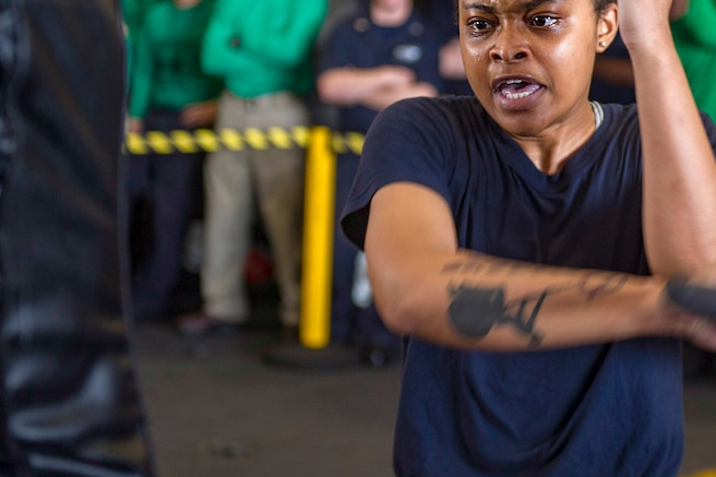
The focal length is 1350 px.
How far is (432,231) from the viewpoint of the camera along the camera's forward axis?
1.61m

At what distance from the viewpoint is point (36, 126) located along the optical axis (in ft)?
4.81

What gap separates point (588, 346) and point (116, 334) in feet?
1.98

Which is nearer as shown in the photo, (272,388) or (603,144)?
(603,144)

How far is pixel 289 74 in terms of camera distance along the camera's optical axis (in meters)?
6.92

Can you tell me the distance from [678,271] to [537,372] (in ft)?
0.84

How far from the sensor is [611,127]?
6.04ft

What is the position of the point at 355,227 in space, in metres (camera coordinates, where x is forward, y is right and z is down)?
(1.79, 0.00, -0.01)

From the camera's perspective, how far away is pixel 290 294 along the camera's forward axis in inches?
281

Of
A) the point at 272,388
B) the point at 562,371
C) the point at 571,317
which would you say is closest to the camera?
the point at 571,317

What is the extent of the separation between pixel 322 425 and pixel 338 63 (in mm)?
1896

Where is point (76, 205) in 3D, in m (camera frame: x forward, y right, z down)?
(1.53, -0.31, -0.04)

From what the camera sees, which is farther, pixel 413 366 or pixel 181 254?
pixel 181 254

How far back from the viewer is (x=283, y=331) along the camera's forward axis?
24.2ft

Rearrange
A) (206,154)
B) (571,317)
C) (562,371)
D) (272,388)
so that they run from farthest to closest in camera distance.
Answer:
(206,154), (272,388), (562,371), (571,317)

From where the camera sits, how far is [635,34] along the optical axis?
61.2 inches

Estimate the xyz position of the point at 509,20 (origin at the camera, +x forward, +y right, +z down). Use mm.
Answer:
(1689, 189, -273)

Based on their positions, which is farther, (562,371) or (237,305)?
(237,305)

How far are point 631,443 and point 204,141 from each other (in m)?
5.19

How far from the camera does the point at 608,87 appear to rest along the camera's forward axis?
5.70 m

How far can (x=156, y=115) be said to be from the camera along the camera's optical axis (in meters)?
7.49

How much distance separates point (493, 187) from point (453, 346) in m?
0.27

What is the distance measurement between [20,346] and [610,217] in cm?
77
